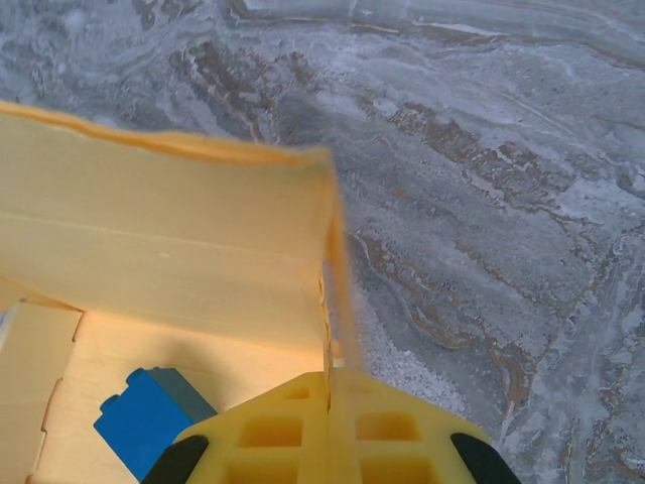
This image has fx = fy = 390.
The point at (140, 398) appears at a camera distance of 17.2 cm.
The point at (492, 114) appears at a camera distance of 26.6 cm.
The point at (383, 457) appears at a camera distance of 5.9 cm.
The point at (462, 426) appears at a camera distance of 6.6 cm.
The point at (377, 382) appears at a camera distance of 8.5 cm.
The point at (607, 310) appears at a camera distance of 22.0 cm.
